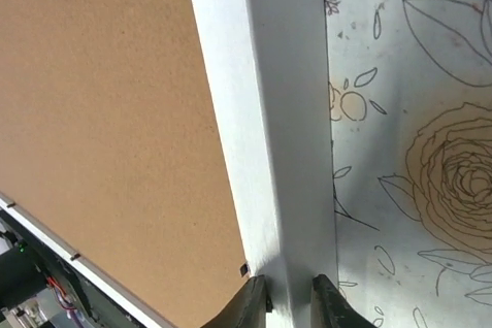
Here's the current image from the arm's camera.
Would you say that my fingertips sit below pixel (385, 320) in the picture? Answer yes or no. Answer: No.
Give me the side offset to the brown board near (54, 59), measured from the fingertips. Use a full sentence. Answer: In the left-right direction, the brown board near (54, 59) is displaced from the claw by 11.6 centimetres to the left.
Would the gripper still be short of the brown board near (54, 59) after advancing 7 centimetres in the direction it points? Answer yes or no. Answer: yes
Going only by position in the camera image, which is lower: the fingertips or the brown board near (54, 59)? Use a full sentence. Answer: The fingertips are lower in the camera image.
